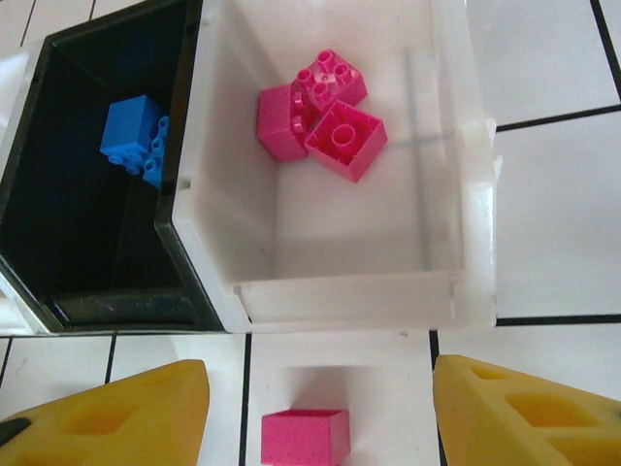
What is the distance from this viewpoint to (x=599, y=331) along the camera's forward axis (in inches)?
6.33

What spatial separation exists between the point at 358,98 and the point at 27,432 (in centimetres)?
22.0

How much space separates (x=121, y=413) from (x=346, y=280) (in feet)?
0.34

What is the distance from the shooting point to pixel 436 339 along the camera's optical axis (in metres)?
0.18

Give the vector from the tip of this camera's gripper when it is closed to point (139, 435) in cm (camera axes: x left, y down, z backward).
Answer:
(2.9, -0.3, 3.3)

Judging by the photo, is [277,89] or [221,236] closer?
[221,236]

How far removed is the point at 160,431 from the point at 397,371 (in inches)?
5.45

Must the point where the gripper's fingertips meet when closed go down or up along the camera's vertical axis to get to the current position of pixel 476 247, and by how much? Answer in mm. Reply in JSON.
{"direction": "up", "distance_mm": 31}

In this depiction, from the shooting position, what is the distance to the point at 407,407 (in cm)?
17.8

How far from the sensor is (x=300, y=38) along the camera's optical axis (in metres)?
0.23

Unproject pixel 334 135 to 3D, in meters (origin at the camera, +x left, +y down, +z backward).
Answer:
(-0.013, -0.055, -0.207)

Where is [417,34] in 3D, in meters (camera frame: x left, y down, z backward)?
(-0.063, -0.118, -0.221)

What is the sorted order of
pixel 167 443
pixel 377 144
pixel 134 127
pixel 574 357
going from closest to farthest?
pixel 167 443 < pixel 574 357 < pixel 377 144 < pixel 134 127

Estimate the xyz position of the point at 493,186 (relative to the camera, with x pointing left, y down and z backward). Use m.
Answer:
(-0.058, -0.016, -0.121)

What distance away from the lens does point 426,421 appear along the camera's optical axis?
0.17 metres

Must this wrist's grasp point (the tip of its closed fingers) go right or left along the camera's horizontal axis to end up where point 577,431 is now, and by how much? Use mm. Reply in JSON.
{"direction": "right", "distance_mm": 39}

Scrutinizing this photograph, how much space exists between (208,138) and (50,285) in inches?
5.34

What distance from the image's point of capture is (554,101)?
0.20 m

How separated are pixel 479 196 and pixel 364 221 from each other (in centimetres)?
9.2

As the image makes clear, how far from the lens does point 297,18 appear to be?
21.3cm

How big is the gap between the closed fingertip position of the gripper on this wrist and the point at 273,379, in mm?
120

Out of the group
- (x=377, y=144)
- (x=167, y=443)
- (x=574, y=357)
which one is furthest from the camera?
(x=377, y=144)

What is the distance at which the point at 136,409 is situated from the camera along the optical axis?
0.07 metres

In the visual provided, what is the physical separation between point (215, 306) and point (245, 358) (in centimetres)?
5.0

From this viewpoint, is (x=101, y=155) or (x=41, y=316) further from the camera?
(x=101, y=155)

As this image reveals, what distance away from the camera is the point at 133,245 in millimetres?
262

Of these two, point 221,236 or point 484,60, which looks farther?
point 484,60
